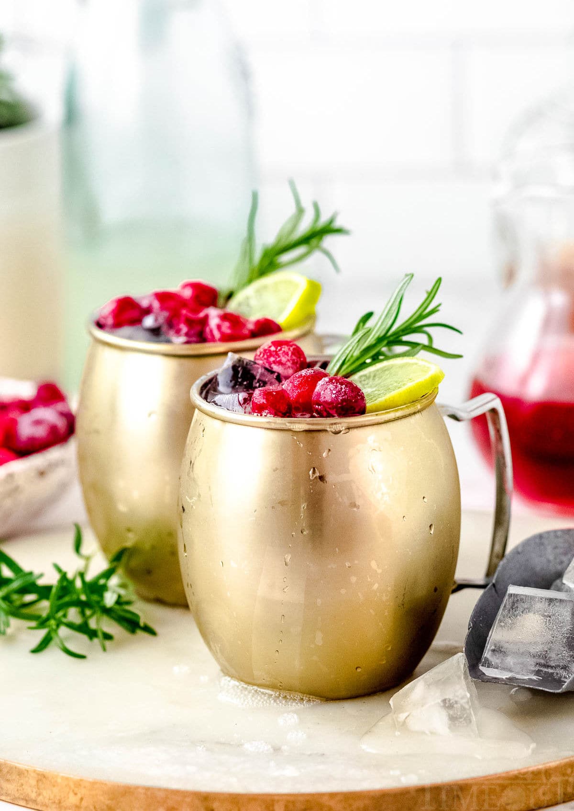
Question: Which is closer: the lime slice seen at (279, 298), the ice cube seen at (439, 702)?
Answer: The ice cube.

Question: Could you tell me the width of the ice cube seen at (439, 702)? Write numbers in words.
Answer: Three centimetres.

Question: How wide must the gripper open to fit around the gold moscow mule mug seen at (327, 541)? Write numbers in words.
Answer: Eleven centimetres.

